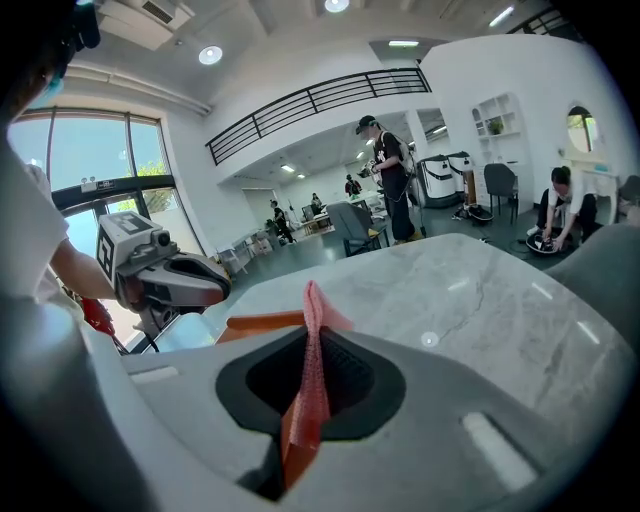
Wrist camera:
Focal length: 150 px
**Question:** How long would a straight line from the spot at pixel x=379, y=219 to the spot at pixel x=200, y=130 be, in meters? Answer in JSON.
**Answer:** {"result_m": 5.28}

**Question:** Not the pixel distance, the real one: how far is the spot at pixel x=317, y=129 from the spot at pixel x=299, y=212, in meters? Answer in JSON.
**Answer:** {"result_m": 3.35}

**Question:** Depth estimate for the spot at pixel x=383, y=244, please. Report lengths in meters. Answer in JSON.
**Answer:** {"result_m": 1.95}

